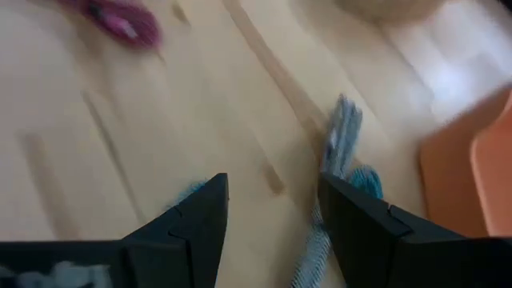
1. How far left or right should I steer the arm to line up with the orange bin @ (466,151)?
Roughly 10cm right.
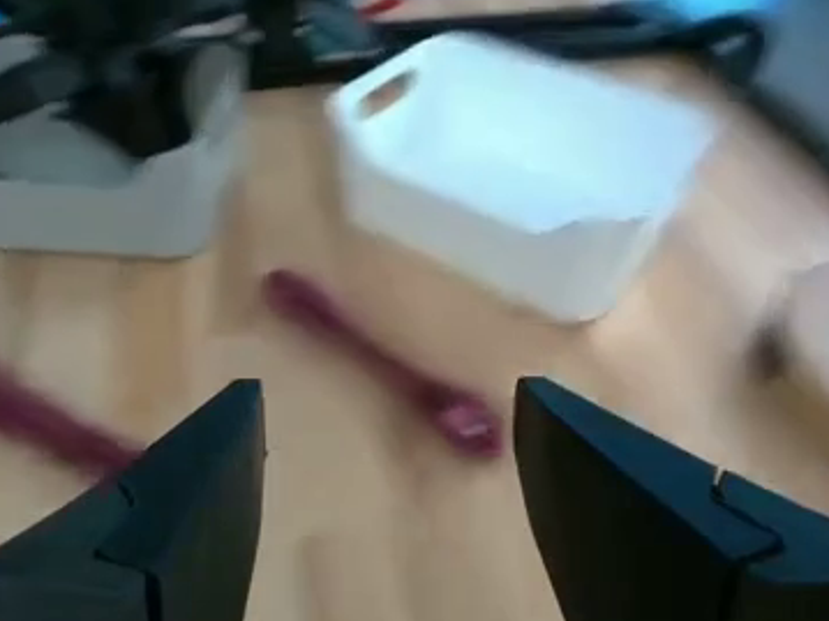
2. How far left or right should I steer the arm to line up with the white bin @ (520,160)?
Roughly 12cm right.
